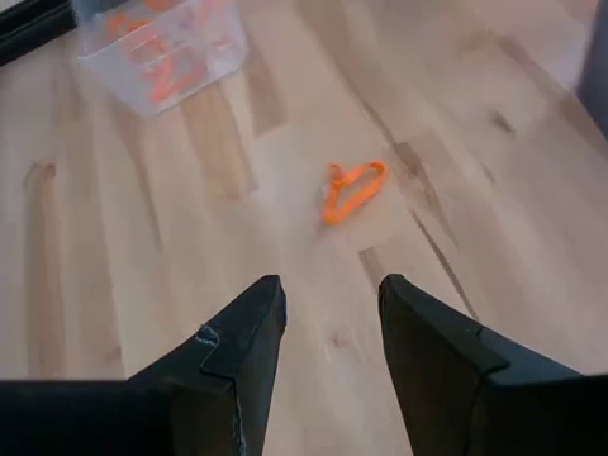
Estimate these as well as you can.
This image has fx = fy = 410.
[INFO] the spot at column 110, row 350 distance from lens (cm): 29
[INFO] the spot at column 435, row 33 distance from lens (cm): 33
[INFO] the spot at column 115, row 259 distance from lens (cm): 32
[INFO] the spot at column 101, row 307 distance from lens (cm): 30
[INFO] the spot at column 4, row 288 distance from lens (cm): 34
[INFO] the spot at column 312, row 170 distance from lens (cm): 31
